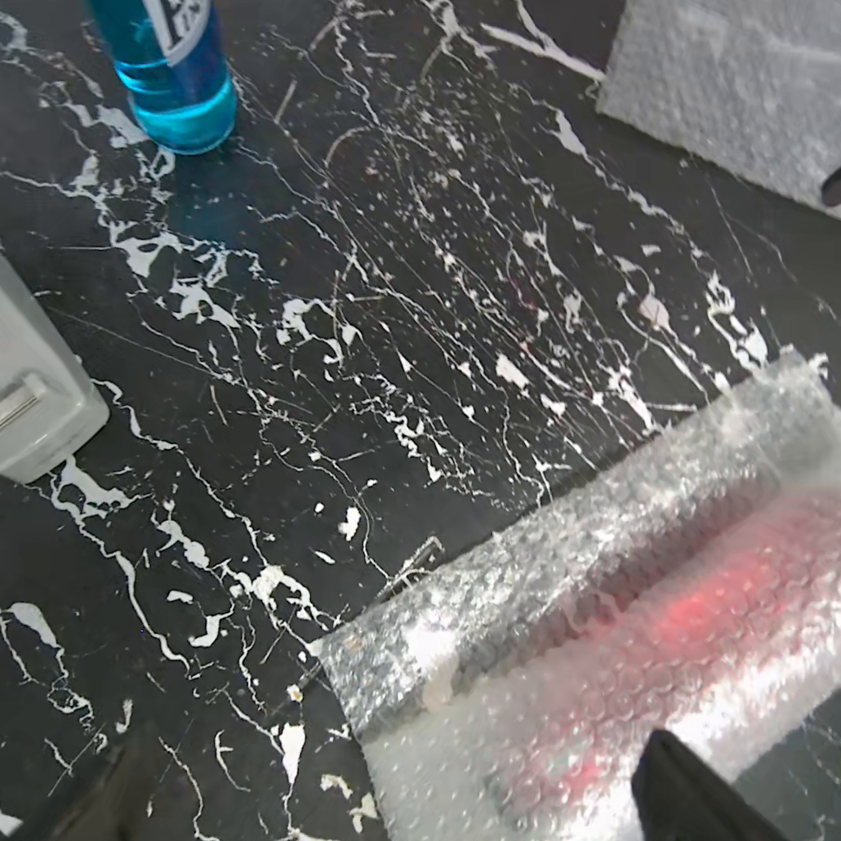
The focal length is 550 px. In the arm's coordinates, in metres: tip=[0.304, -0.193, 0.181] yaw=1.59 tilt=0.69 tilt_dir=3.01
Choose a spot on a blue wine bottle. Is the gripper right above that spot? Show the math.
Blue wine bottle: pixel (157, 16)
Spot straight below the gripper: (356, 647)
Offset right in the image ≈ -0.084 m
Offset up in the image ≈ 0.236 m
Image right, in the arm's axes = (cos(yaw), sin(yaw)) = (cos(1.59), sin(1.59)) = (-0.019, 1.000)
Image up, in the arm's axes = (-sin(yaw), cos(yaw)) = (-1.000, -0.019)
Move = offset right × image right + offset up × image up = -0.084 × (-0.019, 1.000) + 0.236 × (-1.000, -0.019) = (-0.234, -0.088) m
Goal = tip + move = (0.304, -0.193) + (-0.234, -0.088) = (0.070, -0.281) m
Distance to move = √((-0.234)² + (-0.088)²) = 0.250 m
Lined up (within 0.02 m)? 0.250 ≥ 0.02, so no
